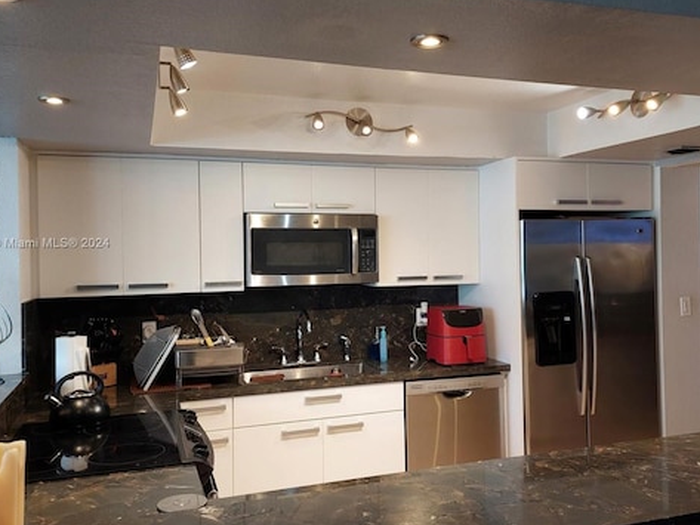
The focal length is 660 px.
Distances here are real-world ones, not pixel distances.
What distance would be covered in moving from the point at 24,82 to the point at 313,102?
5.63 ft

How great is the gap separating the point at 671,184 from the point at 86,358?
3427mm

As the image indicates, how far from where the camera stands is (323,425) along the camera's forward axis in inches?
141

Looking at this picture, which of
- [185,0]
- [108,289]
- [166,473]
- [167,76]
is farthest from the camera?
[108,289]

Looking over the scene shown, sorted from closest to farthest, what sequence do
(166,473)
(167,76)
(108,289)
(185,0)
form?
(185,0) → (166,473) → (167,76) → (108,289)

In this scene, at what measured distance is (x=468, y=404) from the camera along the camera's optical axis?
149 inches

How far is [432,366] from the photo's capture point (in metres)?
3.90

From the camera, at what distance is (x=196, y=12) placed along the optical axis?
53.2 inches

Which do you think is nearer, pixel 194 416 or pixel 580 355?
pixel 194 416

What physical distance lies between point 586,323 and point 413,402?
1.10 m

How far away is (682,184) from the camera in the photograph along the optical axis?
3971 mm

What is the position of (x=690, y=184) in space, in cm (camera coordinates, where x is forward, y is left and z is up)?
(398, -213, 49)

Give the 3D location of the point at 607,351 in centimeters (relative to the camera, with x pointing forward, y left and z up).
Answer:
(384, -153, -53)

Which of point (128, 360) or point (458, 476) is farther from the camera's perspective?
point (128, 360)

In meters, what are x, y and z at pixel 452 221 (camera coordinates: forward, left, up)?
(4.04, -0.63, 0.26)

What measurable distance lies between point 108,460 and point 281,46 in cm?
154

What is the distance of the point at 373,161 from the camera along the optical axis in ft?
12.5

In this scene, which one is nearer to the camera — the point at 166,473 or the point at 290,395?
the point at 166,473

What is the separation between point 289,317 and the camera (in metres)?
4.11

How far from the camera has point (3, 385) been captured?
2752mm

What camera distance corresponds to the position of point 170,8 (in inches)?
52.6

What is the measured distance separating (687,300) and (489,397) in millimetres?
1407

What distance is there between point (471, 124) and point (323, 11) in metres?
2.51
